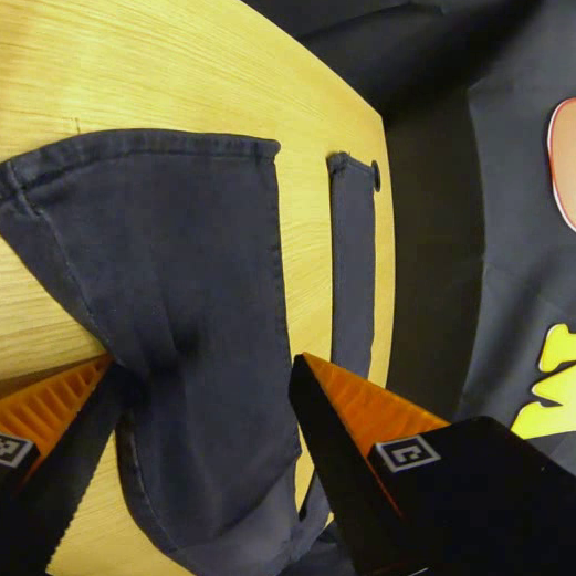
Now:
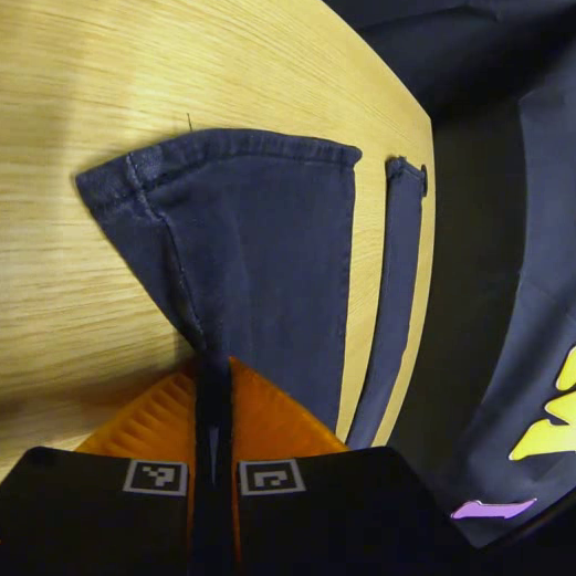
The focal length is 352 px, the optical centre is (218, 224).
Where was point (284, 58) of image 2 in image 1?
[206, 63]
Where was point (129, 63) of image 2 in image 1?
[52, 77]
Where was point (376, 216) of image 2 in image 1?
[320, 209]
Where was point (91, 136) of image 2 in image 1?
[18, 140]
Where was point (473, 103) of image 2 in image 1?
[424, 97]
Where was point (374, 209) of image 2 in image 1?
[315, 203]
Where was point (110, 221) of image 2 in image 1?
moved
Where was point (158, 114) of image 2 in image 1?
[80, 119]
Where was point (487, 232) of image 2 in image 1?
[447, 222]
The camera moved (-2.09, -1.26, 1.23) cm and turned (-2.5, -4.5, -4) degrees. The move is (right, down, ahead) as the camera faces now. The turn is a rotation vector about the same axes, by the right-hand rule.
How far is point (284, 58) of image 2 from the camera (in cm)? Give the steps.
In image 1: (206, 63)
Lens distortion: too large to triangulate
Depth by eye ≈ 17.2 cm
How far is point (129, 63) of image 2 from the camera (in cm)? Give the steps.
In image 1: (52, 77)
Lens distortion: too large to triangulate
Depth by eye ≈ 10.6 cm
